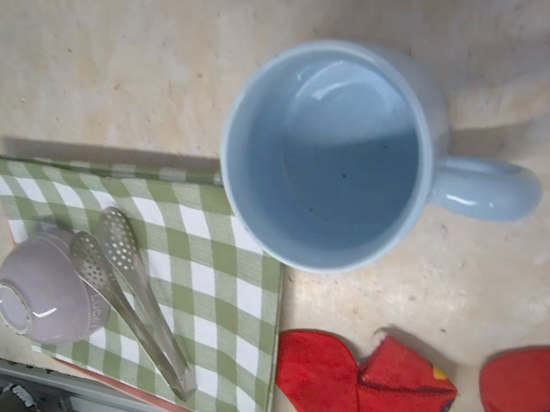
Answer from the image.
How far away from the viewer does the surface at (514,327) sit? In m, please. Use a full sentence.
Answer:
Measured from the camera, the surface at (514,327) is 0.216 metres away.
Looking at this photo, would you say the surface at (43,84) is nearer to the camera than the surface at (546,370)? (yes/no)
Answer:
no
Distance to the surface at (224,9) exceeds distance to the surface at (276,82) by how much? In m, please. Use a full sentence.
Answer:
The distance from the camera to the surface at (224,9) minus the distance to the surface at (276,82) comes out to 0.069 metres.
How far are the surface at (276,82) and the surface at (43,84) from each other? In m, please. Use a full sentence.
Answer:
The distance from the surface at (276,82) to the surface at (43,84) is 0.261 metres.
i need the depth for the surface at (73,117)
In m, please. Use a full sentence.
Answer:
The image puts the surface at (73,117) at a depth of 0.320 metres.
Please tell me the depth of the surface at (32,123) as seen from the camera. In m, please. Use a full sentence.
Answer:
The camera depth at the surface at (32,123) is 0.342 metres.
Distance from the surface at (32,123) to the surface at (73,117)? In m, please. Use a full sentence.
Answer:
The surface at (32,123) lies at a distance from the surface at (73,117) of about 0.058 metres.
